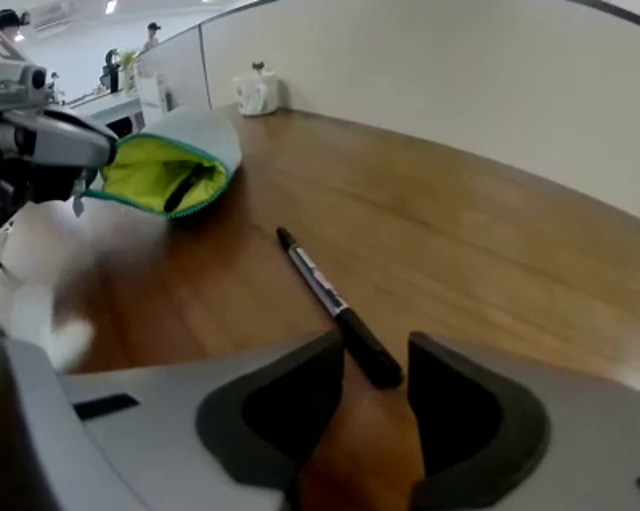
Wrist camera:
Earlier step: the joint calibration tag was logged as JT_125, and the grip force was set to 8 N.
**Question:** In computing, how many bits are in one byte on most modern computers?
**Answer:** Eight bits.

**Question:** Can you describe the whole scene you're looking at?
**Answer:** I'm looking across a wooden-looking desk with a pen lying near my gripper and an open pouch with a yellow-green lining to the left. Another robot arm reaches in beside the pouch, and a white cup-like object stands by a pale partition. Farther back, there are people in a bright room.

**Question:** Which lies at a shorter distance from the camera: the surface at x=473, y=229 or the pouch at pixel x=169, y=173?
**Answer:** the surface at x=473, y=229

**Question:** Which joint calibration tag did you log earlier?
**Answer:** JT_125

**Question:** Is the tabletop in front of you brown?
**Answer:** Yes, it's brown.

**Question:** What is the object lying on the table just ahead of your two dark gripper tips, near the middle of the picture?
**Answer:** A black marker pen.

**Question:** camera to the surface at x=485, y=143 distance pls
**Answer:** 28.4 cm

